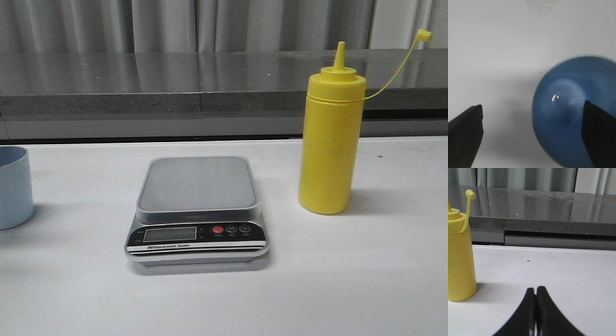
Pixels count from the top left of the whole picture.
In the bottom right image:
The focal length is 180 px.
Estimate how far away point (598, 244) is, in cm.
60.2
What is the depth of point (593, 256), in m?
0.566
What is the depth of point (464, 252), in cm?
32.4
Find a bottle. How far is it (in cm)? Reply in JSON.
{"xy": [454, 256], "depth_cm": 31.4}
